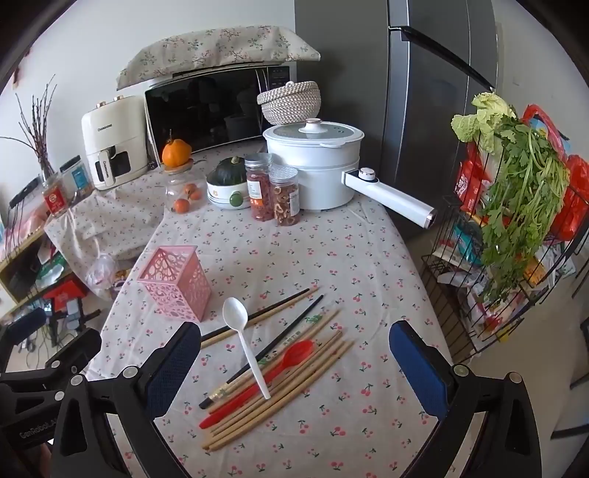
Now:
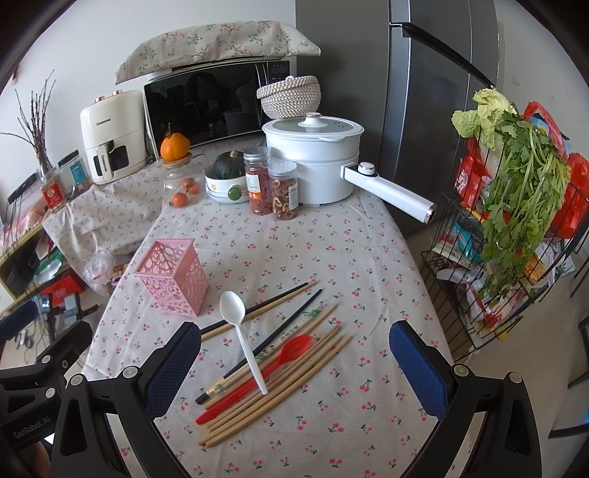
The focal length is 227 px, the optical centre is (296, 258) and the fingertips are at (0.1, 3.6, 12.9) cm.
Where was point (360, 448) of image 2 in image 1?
[362, 451]
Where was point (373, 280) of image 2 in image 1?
[374, 285]
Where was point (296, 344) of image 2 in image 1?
[298, 349]
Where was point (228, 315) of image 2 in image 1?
[231, 321]
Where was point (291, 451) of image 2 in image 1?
[294, 454]
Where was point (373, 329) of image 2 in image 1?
[374, 334]
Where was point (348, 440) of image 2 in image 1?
[349, 443]
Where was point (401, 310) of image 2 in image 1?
[402, 315]
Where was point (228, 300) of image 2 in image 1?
[230, 306]
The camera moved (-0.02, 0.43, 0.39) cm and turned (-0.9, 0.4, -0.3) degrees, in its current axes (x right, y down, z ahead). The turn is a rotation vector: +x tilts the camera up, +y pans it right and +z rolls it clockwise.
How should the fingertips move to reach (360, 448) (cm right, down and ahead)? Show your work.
Match in image 1: (362, 451)
Lens distortion: too large to triangulate
Depth by eye: about 17.8 cm
Right of the camera: about 7.1 cm
Down from the camera: about 21.1 cm
Offset = (right, down, depth) - fingertips = (7.1, 21.1, 17.8) - (0.1, 3.6, 12.9) = (7.0, 17.5, 4.9) cm
Between the fingers? no
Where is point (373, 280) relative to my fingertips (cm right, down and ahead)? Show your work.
Match in image 1: (374, 285)
Lens distortion: small
Without the rotation = (374, 285) rotated by (0.9, -0.4, 0.3) degrees = (372, 282)
Disparity in y = 282 - 280 = 2 px, too small to triangulate
Depth by eye: about 36.3 cm
Right of the camera: about 12.8 cm
Down from the camera: about 3.6 cm
Offset = (right, down, depth) - fingertips = (12.8, 3.6, 36.3) - (0.1, 3.6, 12.9) = (12.7, 0.0, 23.4) cm
Between the fingers? no
